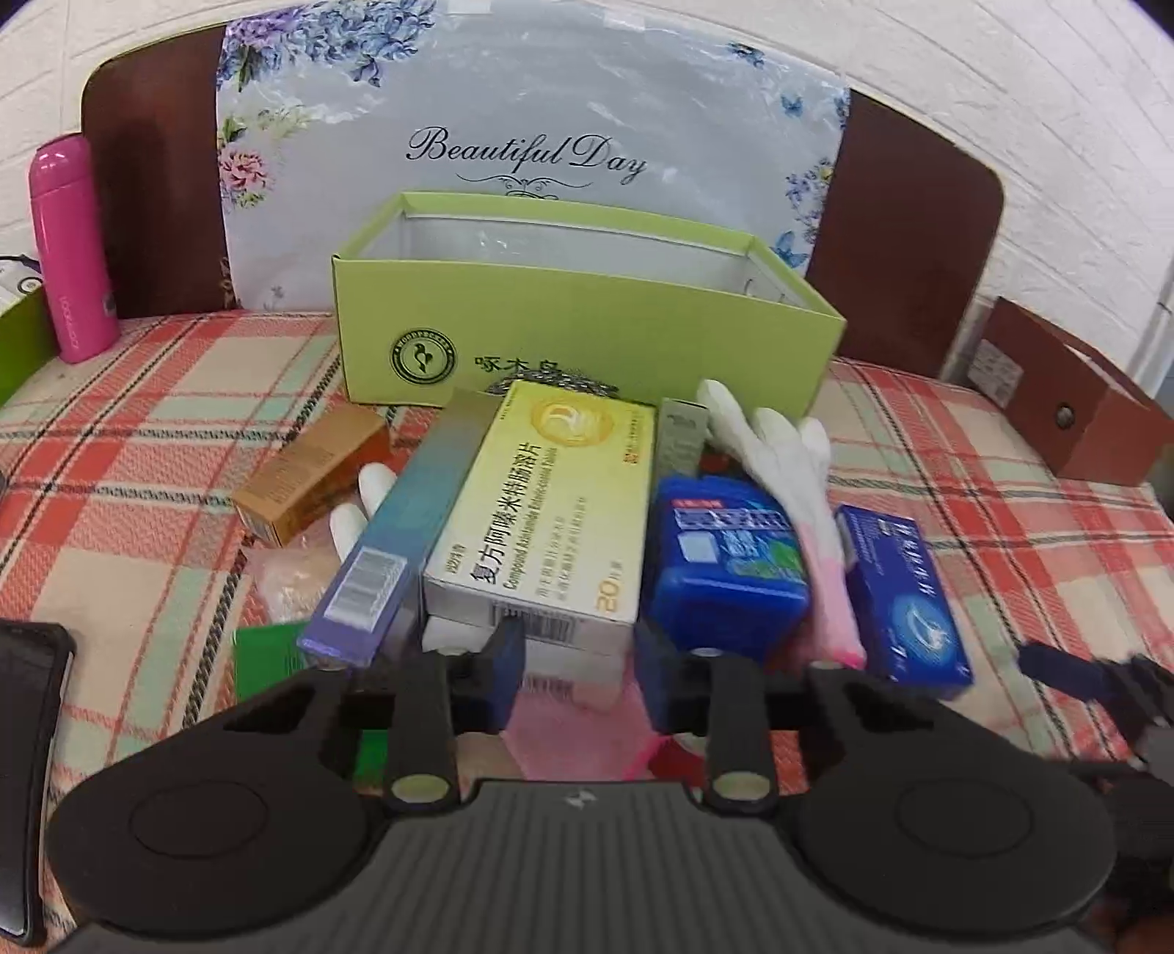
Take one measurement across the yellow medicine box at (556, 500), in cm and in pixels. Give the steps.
True size: about 5.9 cm
Edge pixels: (464, 482), (645, 518)
Size in the image = sqrt((645 - 464)^2 + (518 - 482)^2) = 185 px
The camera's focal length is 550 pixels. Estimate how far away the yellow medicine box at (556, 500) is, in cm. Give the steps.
Distance from the camera = focal length * true size / size in the image = 550 * 5.9 / 185 = 17.5 cm
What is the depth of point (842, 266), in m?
0.388
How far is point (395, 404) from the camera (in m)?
0.279
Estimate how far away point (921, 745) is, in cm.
6.1
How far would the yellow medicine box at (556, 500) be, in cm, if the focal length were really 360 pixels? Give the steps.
Distance from the camera = focal length * true size / size in the image = 360 * 5.9 / 185 = 11.5 cm
